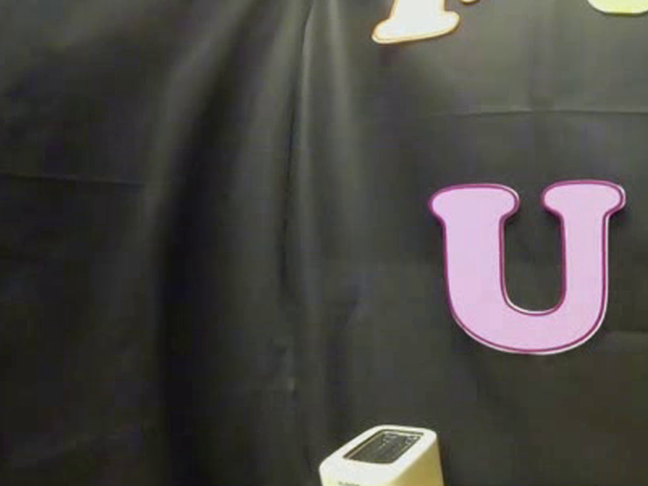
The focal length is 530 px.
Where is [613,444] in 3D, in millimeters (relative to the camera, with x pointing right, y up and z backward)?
(413, -353, -632)

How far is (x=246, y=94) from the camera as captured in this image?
94.4cm

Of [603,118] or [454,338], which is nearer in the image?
[603,118]

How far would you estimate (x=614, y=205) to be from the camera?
65.5 centimetres

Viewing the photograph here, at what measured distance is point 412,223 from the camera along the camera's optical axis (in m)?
0.85

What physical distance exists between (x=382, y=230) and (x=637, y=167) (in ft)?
1.42

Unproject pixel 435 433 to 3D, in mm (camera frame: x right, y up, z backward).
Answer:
(158, -340, -756)

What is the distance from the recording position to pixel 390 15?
36.82 inches

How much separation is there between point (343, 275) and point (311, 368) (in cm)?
20.1

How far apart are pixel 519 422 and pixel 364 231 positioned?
1.459ft

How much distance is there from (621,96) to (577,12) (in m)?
0.21

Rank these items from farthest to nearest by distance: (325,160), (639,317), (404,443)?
(325,160)
(404,443)
(639,317)

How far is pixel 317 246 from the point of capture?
94.9 cm

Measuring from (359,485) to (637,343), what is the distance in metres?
0.46

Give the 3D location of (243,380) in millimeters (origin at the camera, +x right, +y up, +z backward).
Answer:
(-161, -263, -908)

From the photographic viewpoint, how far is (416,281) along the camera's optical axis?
84.0 centimetres

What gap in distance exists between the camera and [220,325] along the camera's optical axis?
0.89 m

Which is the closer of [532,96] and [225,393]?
[532,96]

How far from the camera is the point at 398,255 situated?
862mm

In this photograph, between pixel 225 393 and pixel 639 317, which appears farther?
pixel 225 393

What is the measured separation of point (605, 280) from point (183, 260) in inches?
26.21

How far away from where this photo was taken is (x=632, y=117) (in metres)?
0.65

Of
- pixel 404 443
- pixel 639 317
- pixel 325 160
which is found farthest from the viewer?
pixel 325 160
